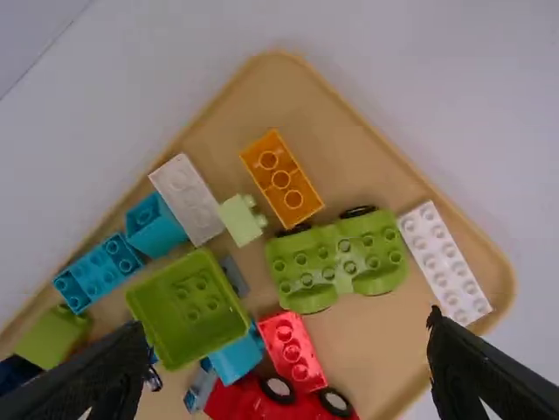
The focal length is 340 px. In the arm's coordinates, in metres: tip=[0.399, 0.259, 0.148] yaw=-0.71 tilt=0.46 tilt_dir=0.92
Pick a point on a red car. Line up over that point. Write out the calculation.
Red car: pixel (253, 398)
Going straight down, the gripper lands at: (294, 263)
Gap right in the image: about -0.029 m
Gap up in the image: about -0.092 m
Image right, in the arm's axes = (cos(yaw), sin(yaw)) = (cos(-0.71), sin(-0.71)) = (0.758, -0.652)
Image up, in the arm's axes = (-sin(yaw), cos(yaw)) = (0.652, 0.758)
Move = gap right * image right + gap up * image up = -0.029 * (0.758, -0.652) + (-0.092) * (0.652, 0.758) = (-0.082, -0.051) m
Goal = tip + move = (0.399, 0.259) + (-0.082, -0.051) = (0.317, 0.208) m
Distance to move = sqrt((-0.082)^2 + (-0.051)^2) = 0.097 m
Lined up to begin with (within 0.02 m)? 0.097 >= 0.02, so no
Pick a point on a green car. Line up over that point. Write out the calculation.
Green car: pixel (354, 254)
Going straight down, the gripper lands at: (294, 263)
Gap right in the image: about 0.042 m
Gap up in the image: about 0.005 m
Image right, in the arm's axes = (cos(yaw), sin(yaw)) = (cos(-0.71), sin(-0.71)) = (0.758, -0.652)
Image up, in the arm's axes = (-sin(yaw), cos(yaw)) = (0.652, 0.758)
Move = gap right * image right + gap up * image up = 0.042 * (0.758, -0.652) + 0.005 * (0.652, 0.758) = (0.035, -0.024) m
Goal = tip + move = (0.399, 0.259) + (0.035, -0.024) = (0.434, 0.235) m
Distance to move = sqrt(0.035^2 + (-0.024)^2) = 0.042 m
Lined up to begin with (within 0.02 m)? 0.042 >= 0.02, so no
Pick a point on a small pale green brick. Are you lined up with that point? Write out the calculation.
Small pale green brick: pixel (245, 225)
Going straight down, the gripper lands at: (294, 263)
Gap right in the image: about -0.033 m
Gap up in the image: about 0.027 m
Image right, in the arm's axes = (cos(yaw), sin(yaw)) = (cos(-0.71), sin(-0.71)) = (0.758, -0.652)
Image up, in the arm's axes = (-sin(yaw), cos(yaw)) = (0.652, 0.758)
Move = gap right * image right + gap up * image up = -0.033 * (0.758, -0.652) + 0.027 * (0.652, 0.758) = (-0.007, 0.042) m
Goal = tip + move = (0.399, 0.259) + (-0.007, 0.042) = (0.392, 0.301) m
Distance to move = sqrt((-0.007)^2 + 0.042^2) = 0.043 m
Lined up (within 0.02 m)? 0.043 >= 0.02, so no
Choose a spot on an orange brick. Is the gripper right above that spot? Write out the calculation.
Orange brick: pixel (278, 175)
Going straight down, the gripper lands at: (294, 263)
Gap right in the image: about -0.012 m
Gap up in the image: about 0.061 m
Image right, in the arm's axes = (cos(yaw), sin(yaw)) = (cos(-0.71), sin(-0.71)) = (0.758, -0.652)
Image up, in the arm's axes = (-sin(yaw), cos(yaw)) = (0.652, 0.758)
Move = gap right * image right + gap up * image up = -0.012 * (0.758, -0.652) + 0.061 * (0.652, 0.758) = (0.031, 0.054) m
Goal = tip + move = (0.399, 0.259) + (0.031, 0.054) = (0.430, 0.313) m
Distance to move = sqrt(0.031^2 + 0.054^2) = 0.062 m
Lined up (within 0.02 m)? 0.062 >= 0.02, so no
